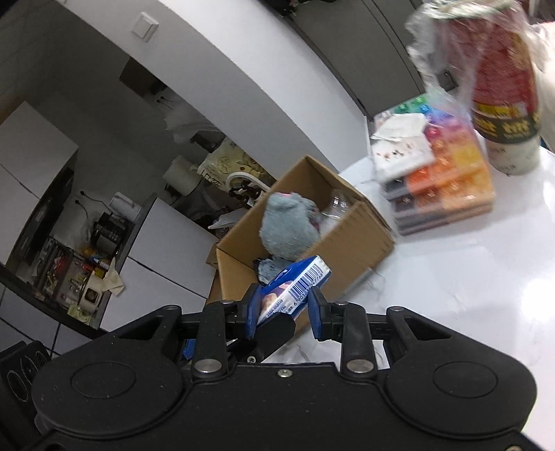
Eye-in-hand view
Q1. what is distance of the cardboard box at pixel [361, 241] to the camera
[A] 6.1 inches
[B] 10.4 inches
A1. B

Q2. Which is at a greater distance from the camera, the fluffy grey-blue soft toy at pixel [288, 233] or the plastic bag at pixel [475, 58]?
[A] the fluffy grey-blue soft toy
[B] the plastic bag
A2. A

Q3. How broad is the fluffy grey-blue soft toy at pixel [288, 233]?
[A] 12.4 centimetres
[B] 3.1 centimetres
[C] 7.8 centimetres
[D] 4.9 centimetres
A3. C

